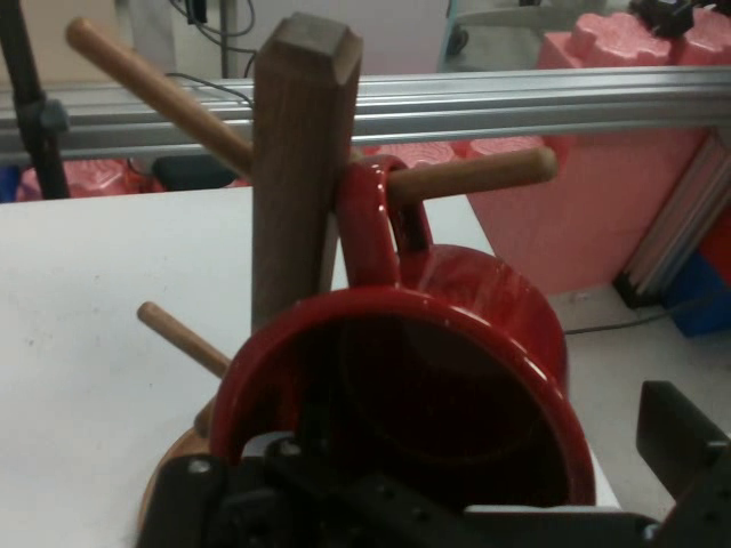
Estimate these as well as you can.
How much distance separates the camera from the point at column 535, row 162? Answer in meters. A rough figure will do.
0.17
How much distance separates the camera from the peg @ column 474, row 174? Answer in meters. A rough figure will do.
0.18
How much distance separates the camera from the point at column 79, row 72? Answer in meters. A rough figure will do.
0.78
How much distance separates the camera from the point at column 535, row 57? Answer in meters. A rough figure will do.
1.98
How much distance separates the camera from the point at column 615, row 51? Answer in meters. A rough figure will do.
0.97
